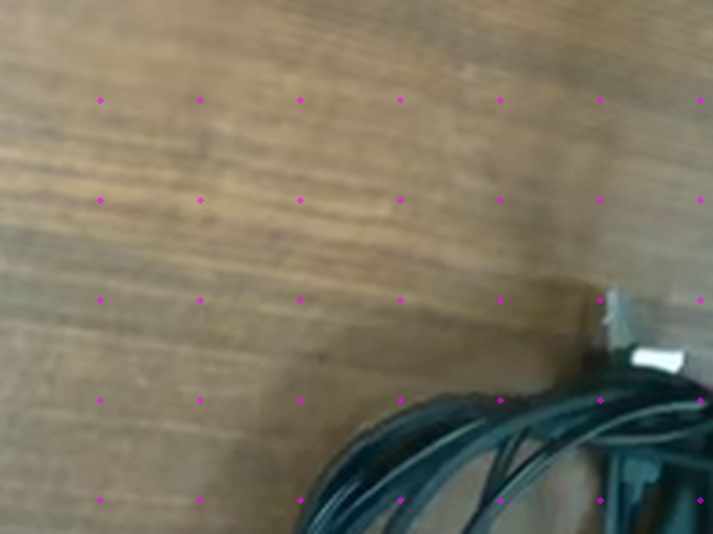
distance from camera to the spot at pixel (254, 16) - 23.3cm.
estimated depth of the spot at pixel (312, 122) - 23.8cm.
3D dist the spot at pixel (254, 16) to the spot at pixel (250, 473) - 9.1cm.
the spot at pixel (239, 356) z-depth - 24.0cm.
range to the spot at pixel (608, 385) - 22.4cm.
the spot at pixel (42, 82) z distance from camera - 22.6cm.
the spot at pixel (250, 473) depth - 24.4cm.
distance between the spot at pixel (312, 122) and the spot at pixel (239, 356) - 4.9cm.
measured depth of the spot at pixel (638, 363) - 22.9cm.
